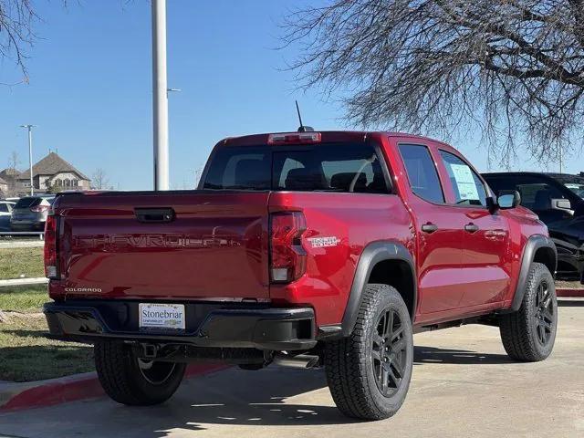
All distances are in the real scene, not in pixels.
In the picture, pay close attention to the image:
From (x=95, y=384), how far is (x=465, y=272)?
125 inches

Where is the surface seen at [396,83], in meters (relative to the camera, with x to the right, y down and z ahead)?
(1.93, -2.51, 15.34)

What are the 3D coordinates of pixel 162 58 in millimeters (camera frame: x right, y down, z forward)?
(-1625, -2016, 10445)

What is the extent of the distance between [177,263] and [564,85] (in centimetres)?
1139

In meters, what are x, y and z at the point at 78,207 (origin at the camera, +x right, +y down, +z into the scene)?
(-1.39, -0.07, 5.39)

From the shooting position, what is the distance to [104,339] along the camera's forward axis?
17.6ft

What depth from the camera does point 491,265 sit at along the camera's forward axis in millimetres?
7188

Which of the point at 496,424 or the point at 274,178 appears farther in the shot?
the point at 274,178

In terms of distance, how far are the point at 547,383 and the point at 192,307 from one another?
3456 mm

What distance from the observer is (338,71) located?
1565cm

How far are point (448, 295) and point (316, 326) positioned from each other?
1918 millimetres

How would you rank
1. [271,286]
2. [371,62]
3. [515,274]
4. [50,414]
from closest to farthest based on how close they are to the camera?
[271,286], [50,414], [515,274], [371,62]

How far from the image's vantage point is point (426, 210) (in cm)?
635

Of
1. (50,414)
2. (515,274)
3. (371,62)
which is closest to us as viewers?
(50,414)

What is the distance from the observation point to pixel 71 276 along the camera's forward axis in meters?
5.41

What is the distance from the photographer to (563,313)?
1184 cm

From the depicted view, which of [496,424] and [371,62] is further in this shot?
[371,62]

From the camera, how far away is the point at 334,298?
5.11 m

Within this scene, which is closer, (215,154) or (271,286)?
(271,286)

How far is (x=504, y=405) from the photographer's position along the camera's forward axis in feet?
20.3

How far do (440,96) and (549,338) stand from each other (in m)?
7.85

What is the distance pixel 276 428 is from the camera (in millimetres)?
5672

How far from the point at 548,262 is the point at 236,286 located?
477 cm
